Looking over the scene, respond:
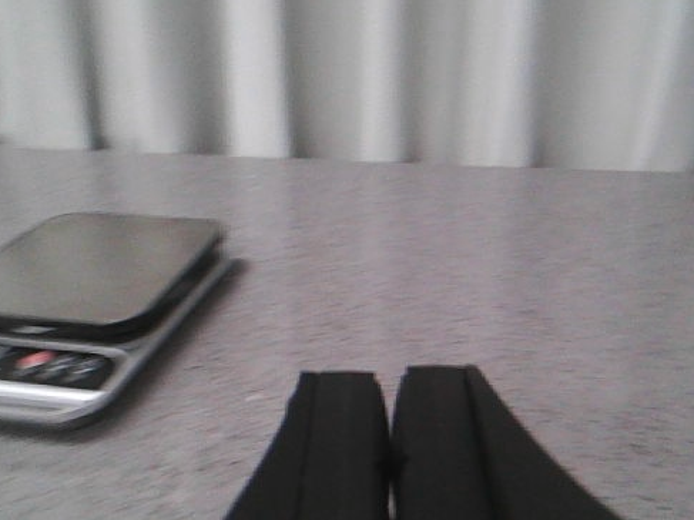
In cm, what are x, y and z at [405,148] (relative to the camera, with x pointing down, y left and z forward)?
(-11.8, -6.2, 73.9)

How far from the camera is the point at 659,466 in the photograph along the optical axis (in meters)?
0.327

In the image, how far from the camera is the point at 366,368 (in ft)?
1.315

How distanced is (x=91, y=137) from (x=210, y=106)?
0.462ft

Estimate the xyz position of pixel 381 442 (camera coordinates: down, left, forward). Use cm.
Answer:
(2.3, -0.4, 9.2)

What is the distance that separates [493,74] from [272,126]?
23.7 cm

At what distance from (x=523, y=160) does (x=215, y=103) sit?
345mm

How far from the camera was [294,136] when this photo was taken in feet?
2.496

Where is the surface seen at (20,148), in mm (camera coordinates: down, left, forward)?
(-122, 355, 780)

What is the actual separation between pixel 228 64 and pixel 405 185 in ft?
0.784

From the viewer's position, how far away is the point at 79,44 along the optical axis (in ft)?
2.522

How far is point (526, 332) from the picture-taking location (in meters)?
0.430

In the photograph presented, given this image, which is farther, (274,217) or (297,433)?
(274,217)

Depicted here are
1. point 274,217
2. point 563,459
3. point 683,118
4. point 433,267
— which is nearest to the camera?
point 563,459

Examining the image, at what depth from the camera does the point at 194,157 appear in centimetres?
74.6

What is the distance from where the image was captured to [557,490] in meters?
0.076

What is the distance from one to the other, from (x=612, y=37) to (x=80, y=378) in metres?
0.551

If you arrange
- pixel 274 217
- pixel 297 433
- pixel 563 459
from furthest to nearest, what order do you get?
1. pixel 274 217
2. pixel 563 459
3. pixel 297 433

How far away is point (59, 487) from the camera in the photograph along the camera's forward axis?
1.073 ft

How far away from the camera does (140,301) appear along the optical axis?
15.90 inches

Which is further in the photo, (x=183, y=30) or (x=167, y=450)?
(x=183, y=30)

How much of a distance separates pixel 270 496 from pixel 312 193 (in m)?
0.580

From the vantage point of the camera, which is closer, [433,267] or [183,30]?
[433,267]
